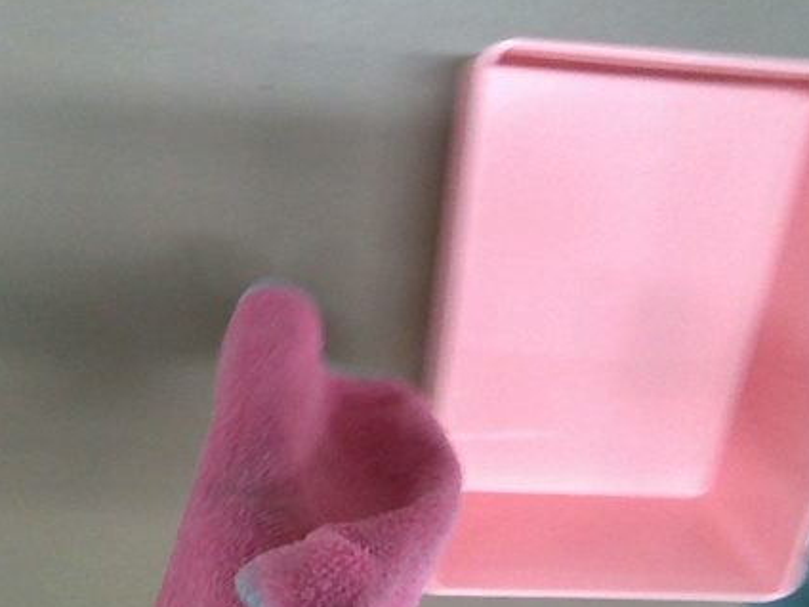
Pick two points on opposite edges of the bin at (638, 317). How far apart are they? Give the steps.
Physical size: about 33.3 cm
Edges: (671, 597), (712, 57)
Apparent size = sqrt((712 - 671)^2 + (597 - 57)^2) = 542 px
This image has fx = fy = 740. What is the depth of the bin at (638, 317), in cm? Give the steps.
Distance = focal length * physical size / apparent size = 740 * 33.3 / 542 = 45.5 cm
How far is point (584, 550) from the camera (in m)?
0.498
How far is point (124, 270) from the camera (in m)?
0.470
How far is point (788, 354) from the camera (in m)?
0.475
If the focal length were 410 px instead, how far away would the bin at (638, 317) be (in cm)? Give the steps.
Distance = focal length * physical size / apparent size = 410 * 33.3 / 542 = 25.2 cm
